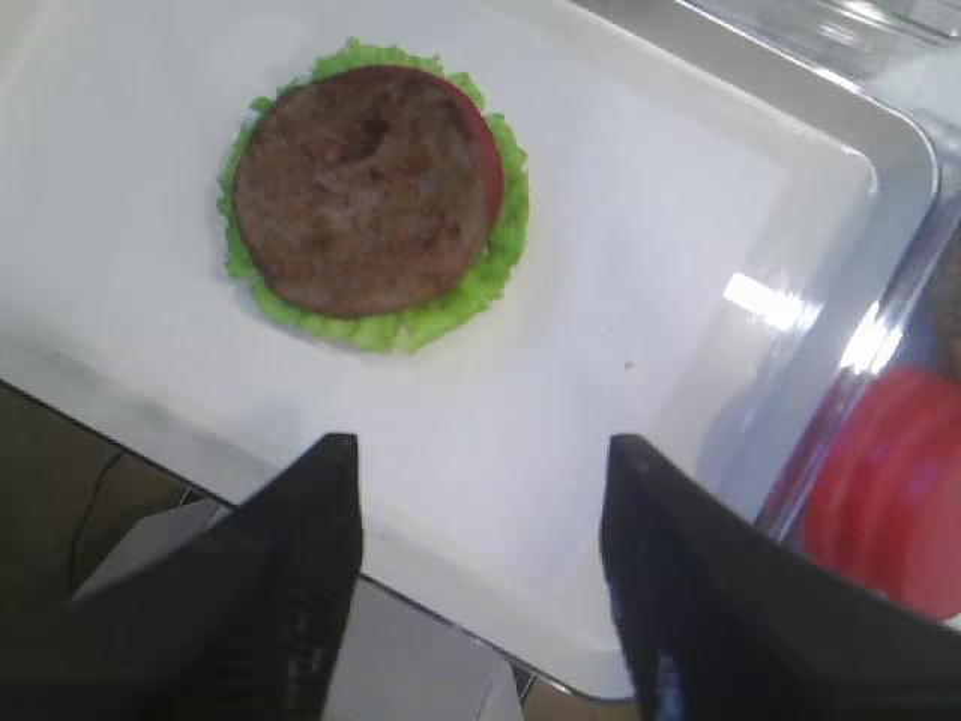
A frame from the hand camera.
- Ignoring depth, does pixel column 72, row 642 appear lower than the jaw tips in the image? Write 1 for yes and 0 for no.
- 1.
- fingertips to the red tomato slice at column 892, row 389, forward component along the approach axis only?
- ~121 mm.
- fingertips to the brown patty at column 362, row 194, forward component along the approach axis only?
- ~156 mm.
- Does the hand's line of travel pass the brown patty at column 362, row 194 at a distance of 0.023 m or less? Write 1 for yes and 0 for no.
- 0
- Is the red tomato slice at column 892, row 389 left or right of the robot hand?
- Right.
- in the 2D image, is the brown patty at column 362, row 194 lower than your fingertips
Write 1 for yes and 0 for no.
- 0.
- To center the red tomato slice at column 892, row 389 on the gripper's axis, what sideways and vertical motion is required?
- 140 mm to the right, 40 mm down.
